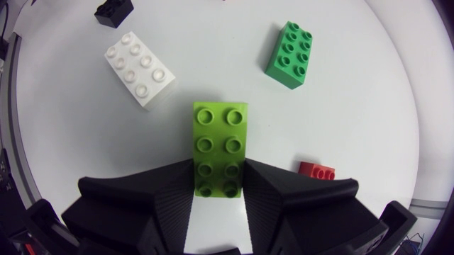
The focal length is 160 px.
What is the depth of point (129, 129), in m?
0.12
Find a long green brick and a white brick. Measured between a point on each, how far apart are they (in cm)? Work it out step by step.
Long green brick: pixel (220, 119), depth: about 9.3 cm
White brick: pixel (149, 80), depth: about 10.3 cm
Difference across the image: about 5.6 cm
Depth difference = 10.3 - 9.3 = 1.0 cm
Distance = sqrt(difference across the image^2 + depth difference^2) = sqrt(5.6^2 + 1.0^2) = 5.7 cm
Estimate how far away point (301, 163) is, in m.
0.13
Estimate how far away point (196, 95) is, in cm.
12.6
